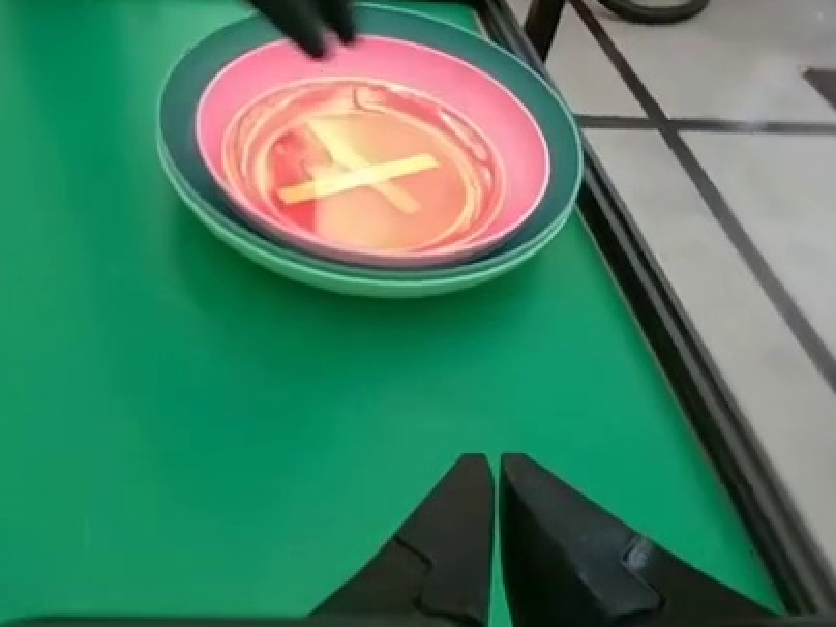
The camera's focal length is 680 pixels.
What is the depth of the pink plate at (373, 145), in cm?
38.5
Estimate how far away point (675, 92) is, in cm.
235.7
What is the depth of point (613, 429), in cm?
34.9
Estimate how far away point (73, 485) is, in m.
0.281
